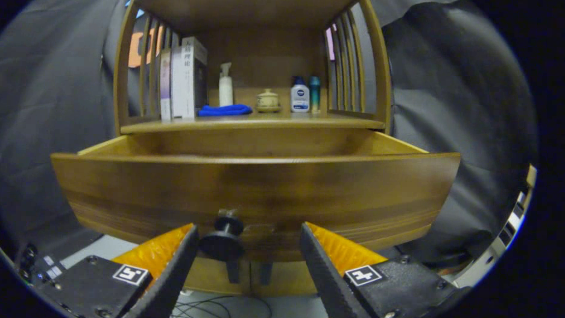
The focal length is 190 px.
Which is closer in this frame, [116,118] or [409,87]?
[116,118]

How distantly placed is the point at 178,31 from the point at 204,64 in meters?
0.203

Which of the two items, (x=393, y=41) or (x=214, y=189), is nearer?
(x=214, y=189)

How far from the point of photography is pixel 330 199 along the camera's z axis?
16.8 cm

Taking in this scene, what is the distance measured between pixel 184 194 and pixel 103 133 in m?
1.024

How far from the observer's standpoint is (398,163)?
164mm

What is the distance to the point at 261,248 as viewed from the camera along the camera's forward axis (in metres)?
0.184

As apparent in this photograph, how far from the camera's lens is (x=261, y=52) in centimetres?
58.8

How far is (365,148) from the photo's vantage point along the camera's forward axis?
1.214 feet

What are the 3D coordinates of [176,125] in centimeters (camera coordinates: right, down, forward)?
(-18.6, -6.7, 30.5)

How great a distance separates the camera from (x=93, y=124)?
24.33 inches

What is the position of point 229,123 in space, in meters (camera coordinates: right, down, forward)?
(-0.089, -0.069, 0.315)

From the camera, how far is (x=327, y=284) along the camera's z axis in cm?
8.0

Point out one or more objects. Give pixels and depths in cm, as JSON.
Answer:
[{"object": "folded blue cloth", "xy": [225, 109], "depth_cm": 50.1}, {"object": "small lidded jar", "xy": [268, 101], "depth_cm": 57.3}, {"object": "countertop stand boxes", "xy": [184, 79], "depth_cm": 43.7}, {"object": "white-and-blue bottle", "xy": [299, 98], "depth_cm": 62.3}, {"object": "wooden drawer", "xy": [253, 190], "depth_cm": 15.8}]

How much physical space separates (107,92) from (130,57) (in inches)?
13.33

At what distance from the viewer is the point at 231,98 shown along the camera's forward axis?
595 millimetres

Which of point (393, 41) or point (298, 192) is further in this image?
point (393, 41)

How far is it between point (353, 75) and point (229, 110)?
35.6 cm
